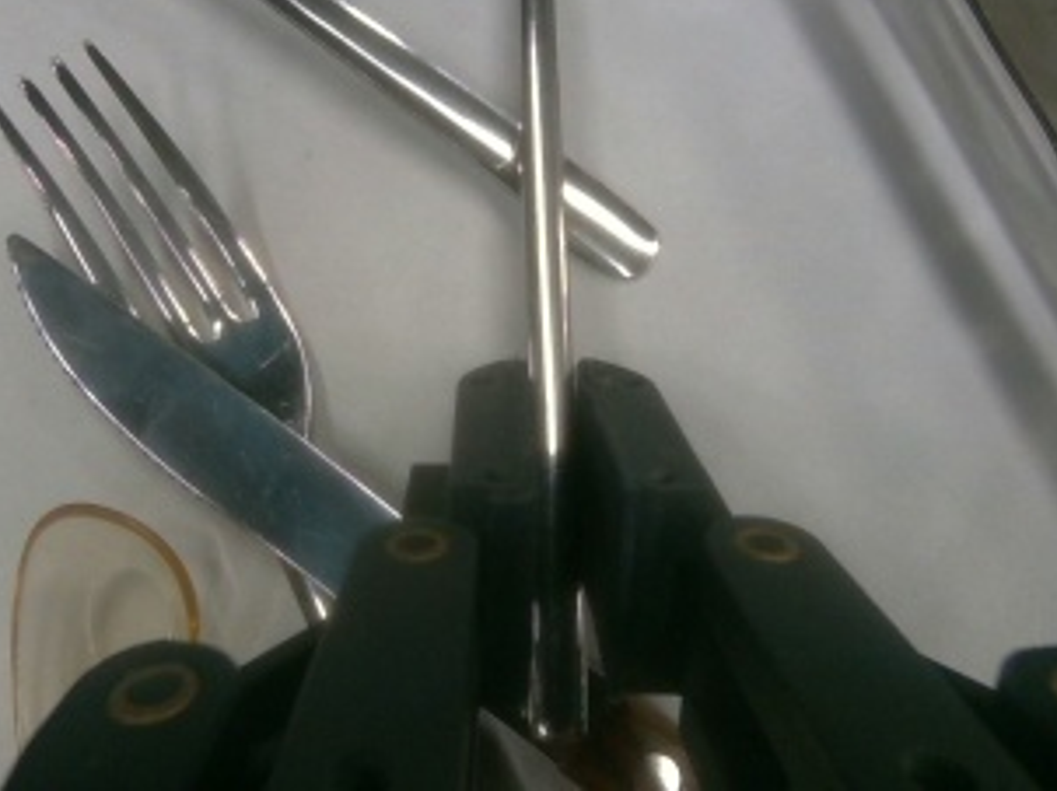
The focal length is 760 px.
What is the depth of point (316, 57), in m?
0.123
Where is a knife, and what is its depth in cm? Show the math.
Position in the image: (197, 425)
Edge pixels: (147, 451), (208, 370)
Size in pixels = √((208 - 147)² + (451 - 370)²) = 101 px
Physical size ≈ 1.4 cm
Distance from the camera = focal length · physical size / size in pixels = 760 · 1.4 / 101 = 10.5 cm
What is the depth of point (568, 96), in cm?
12.1
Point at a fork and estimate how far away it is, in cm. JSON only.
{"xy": [222, 313], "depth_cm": 11.5}
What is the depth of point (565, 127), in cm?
12.0
